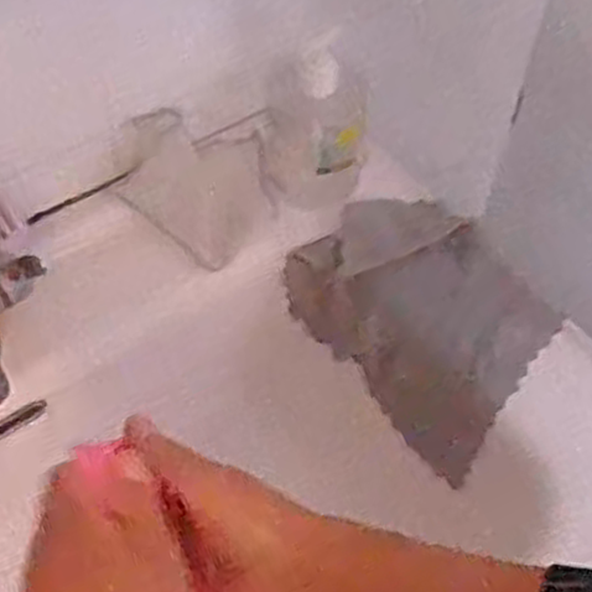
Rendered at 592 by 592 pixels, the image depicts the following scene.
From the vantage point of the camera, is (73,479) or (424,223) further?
(424,223)

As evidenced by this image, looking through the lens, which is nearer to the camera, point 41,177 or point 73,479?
point 73,479

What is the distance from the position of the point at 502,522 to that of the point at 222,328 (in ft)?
0.95

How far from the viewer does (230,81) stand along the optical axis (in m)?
0.74

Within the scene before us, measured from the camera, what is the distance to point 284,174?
752 millimetres

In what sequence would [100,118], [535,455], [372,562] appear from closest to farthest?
[372,562] < [535,455] < [100,118]

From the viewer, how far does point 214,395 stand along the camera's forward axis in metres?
0.79

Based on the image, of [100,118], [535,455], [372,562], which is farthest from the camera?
[100,118]

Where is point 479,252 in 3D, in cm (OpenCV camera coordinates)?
(15.3, -3.7, 73.5)

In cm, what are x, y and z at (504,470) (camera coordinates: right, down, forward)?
(15.5, 13.0, 66.1)

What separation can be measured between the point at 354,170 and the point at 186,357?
0.732ft

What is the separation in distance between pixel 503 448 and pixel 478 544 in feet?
0.26

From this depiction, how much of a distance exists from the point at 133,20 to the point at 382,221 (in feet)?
0.85

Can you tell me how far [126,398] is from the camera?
756mm

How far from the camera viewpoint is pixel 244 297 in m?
0.79

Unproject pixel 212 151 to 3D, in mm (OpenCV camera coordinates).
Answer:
(-72, -124, 755)

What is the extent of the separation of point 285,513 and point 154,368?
0.36 m

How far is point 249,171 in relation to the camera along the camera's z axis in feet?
2.54

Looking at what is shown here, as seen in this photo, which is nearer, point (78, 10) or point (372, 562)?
point (372, 562)

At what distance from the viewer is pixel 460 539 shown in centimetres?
69.1

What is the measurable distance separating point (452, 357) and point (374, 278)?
0.09 meters

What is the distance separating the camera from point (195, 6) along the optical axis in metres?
0.71

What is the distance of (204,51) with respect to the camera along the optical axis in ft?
2.38
